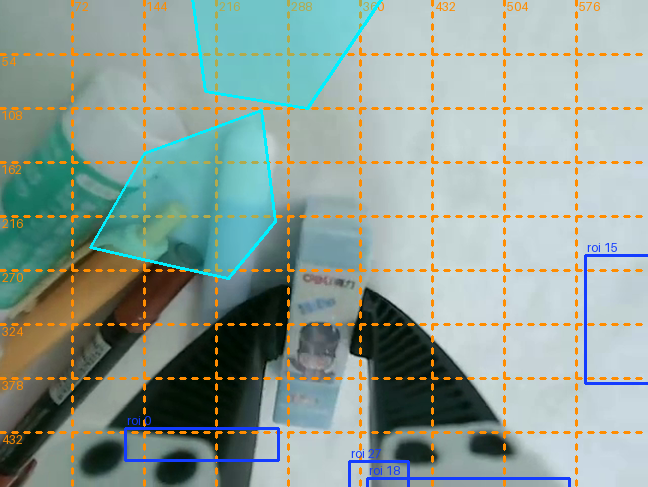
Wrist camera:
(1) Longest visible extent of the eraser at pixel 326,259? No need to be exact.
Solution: 7 cm
